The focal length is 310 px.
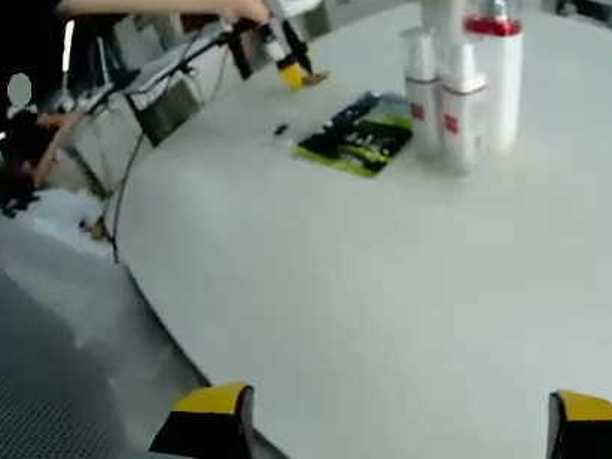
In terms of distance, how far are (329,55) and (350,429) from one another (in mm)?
654

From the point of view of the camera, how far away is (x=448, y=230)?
8.29 inches

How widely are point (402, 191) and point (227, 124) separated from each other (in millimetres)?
361

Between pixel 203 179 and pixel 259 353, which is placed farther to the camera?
pixel 203 179

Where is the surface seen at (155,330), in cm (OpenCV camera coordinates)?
(-15.7, 9.4, 28.1)

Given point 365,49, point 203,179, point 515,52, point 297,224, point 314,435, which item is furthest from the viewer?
point 365,49

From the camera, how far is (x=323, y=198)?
0.281 metres

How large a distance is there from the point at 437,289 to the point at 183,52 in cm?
73.4

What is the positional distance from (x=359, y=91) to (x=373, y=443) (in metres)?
0.418

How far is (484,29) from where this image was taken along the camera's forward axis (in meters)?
0.170

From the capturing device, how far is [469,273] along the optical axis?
0.182 metres

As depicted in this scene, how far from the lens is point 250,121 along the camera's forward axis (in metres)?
0.468

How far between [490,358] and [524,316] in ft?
0.115

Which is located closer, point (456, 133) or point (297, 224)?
point (456, 133)

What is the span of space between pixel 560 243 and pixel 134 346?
392 mm

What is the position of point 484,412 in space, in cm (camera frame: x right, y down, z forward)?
(8.8, 9.8, 12.6)

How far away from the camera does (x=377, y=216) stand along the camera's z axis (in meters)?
0.244

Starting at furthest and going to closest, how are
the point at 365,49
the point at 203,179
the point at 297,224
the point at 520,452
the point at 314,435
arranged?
the point at 365,49, the point at 203,179, the point at 297,224, the point at 314,435, the point at 520,452

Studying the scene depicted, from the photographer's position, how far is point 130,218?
42.2 cm

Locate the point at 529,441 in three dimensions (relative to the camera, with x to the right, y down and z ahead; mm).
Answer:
(106, 111, 103)

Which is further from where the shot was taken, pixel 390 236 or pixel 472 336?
pixel 390 236

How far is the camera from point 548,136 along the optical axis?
9.38 inches

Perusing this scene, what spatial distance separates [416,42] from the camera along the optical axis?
0.652 ft
